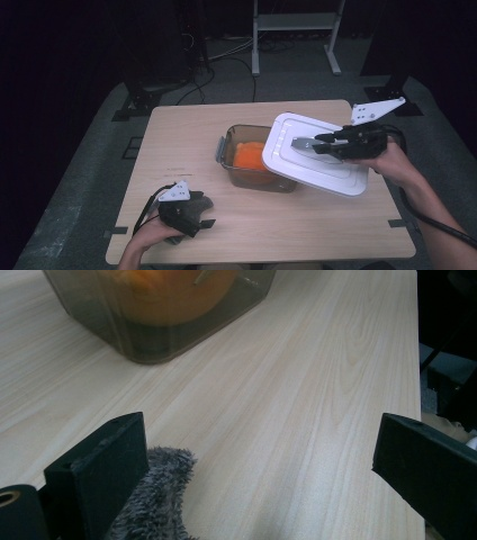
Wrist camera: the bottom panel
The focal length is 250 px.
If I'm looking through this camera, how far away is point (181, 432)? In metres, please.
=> 0.169 metres
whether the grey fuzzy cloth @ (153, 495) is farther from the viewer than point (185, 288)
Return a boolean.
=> false
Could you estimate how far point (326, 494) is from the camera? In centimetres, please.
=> 15.7 centimetres
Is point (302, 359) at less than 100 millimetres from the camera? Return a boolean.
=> false
